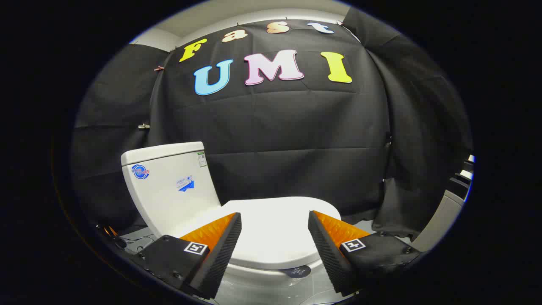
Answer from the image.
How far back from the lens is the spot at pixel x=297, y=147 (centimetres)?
79.7 cm.
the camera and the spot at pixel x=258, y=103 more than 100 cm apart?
No.
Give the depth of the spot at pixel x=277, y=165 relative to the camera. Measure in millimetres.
822 mm.
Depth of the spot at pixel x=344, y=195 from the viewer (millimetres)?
819 mm.
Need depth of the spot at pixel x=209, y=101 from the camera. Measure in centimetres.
78.3 cm.
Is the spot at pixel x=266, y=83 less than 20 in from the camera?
No.
